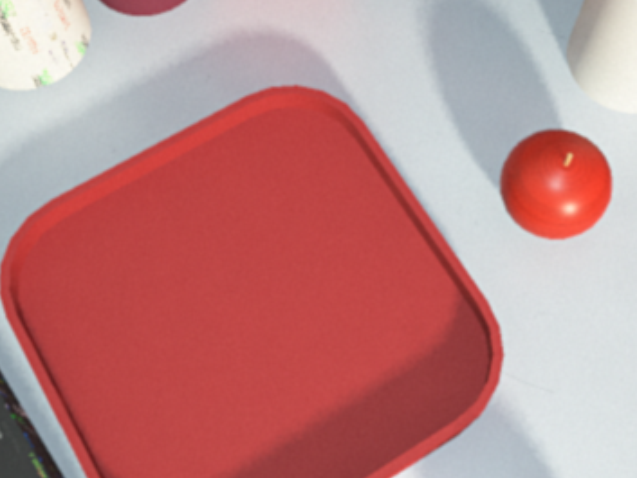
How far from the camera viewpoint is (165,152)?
0.581 m

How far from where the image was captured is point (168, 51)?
2.039ft

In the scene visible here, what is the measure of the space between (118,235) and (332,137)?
0.444 feet

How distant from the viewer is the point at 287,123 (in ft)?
1.968

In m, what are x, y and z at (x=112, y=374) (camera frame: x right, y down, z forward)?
(-0.110, 0.072, 0.552)

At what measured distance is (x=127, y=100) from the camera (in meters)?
0.611

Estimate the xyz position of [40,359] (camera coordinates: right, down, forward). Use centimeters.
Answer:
(-14.5, 6.3, 54.1)

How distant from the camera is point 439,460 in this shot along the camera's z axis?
0.536 metres

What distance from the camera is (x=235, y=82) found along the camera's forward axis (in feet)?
2.012

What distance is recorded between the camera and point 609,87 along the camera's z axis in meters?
0.584

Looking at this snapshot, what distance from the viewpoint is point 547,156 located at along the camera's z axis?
0.533 m

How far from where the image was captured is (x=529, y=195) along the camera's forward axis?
0.534 m

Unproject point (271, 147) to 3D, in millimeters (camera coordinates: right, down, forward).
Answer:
(-27, -54, 595)
